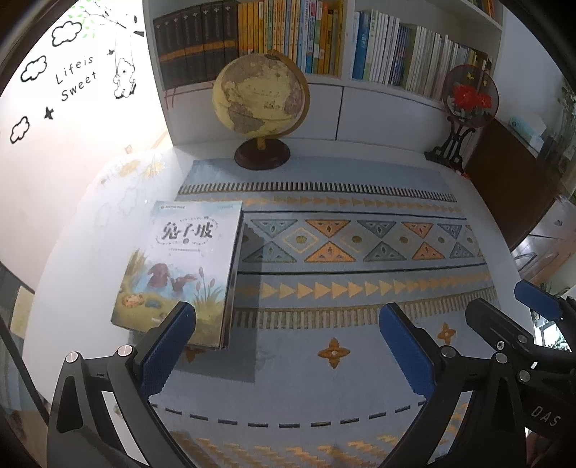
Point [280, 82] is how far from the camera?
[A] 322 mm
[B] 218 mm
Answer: A
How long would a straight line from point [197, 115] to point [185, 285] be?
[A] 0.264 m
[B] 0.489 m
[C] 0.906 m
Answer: B
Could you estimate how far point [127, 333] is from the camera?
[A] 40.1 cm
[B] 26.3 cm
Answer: B
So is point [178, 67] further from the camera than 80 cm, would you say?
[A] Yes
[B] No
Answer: B
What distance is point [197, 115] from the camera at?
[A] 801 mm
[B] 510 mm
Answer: B
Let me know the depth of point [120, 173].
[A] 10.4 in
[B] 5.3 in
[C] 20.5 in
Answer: C
